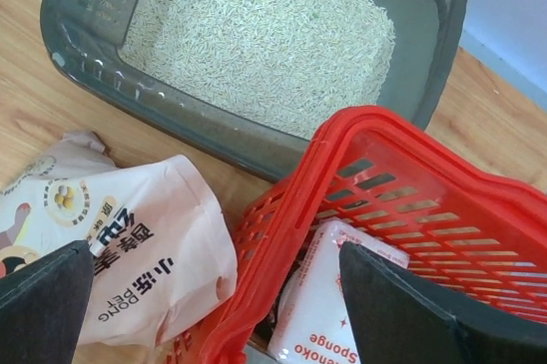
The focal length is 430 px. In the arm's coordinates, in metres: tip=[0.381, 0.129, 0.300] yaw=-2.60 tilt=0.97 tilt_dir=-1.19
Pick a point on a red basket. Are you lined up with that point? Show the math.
Red basket: at (497, 242)
Spot straight below the gripper: (163, 243)
Gap right in the picture ~ 0.196 m
Gap up in the picture ~ -0.001 m
Picture right, in the arm's axes = (cos(yaw), sin(yaw)) = (cos(-2.60), sin(-2.60)) = (-0.857, -0.516)
Picture up, in the arm's axes = (-sin(yaw), cos(yaw)) = (0.516, -0.857)
Move = gap right * picture right + gap up * picture up = 0.196 * (-0.857, -0.516) + (-0.001) * (0.516, -0.857) = (-0.168, -0.100) m
Goal = tip + move = (0.381, 0.129) + (-0.168, -0.100) = (0.213, 0.029) m
Distance to move = sqrt((-0.168)**2 + (-0.100)**2) = 0.196 m
Lined up (within 0.02 m)? 0.196 >= 0.02, so no
